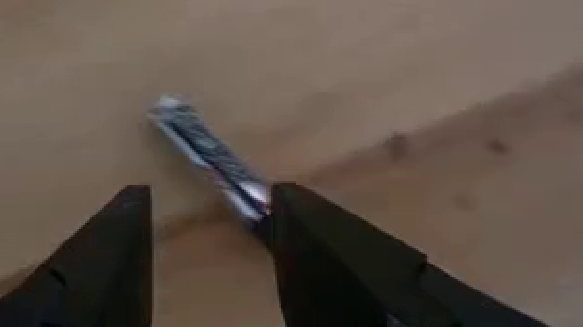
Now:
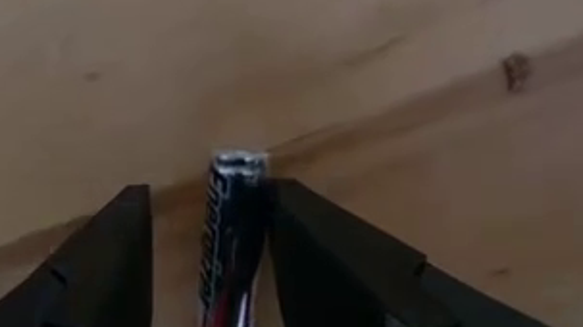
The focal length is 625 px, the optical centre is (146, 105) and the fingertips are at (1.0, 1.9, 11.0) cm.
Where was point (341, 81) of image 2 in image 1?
[273, 149]
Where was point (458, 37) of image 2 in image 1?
[356, 119]
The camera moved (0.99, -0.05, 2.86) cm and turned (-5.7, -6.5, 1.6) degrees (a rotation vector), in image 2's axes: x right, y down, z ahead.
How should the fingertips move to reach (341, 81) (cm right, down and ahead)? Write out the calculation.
In image 1: (273, 149)
Lens distortion: small
Without the rotation = (273, 149) rotated by (5.7, 6.5, -1.6) degrees = (349, 82)
Shift in x = 349 - 341 = 8 px, too small to triangulate
Depth ~ 10.7 cm
Right of the camera = (x - centre x) * depth / focal length = (341 - 146) * 10.7 / 625 = 3.3 cm
Down from the camera = (y - centre y) * depth / focal length = (81 - 105) * 10.7 / 625 = -0.4 cm
From the fingertips = (right, down, depth) - fingertips = (3.3, -0.4, 10.7) - (1.0, 1.9, 11.0) = (2.3, -2.3, -0.3) cm
Between the fingers? no
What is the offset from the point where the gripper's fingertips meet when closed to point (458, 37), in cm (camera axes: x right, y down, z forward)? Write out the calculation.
In image 1: (356, 119)
Lens distortion: small, but the parallax is too slight for a reliable depth
Depth ~ 10.3 cm
Right of the camera = (x - centre x) * depth / focal length = (458 - 146) * 10.3 / 625 = 5.1 cm
Down from the camera = (y - centre y) * depth / focal length = (37 - 105) * 10.3 / 625 = -1.1 cm
From the fingertips = (right, down, depth) - fingertips = (5.1, -1.1, 10.3) - (1.0, 1.9, 11.0) = (4.1, -3.0, -0.7) cm
Between the fingers? no
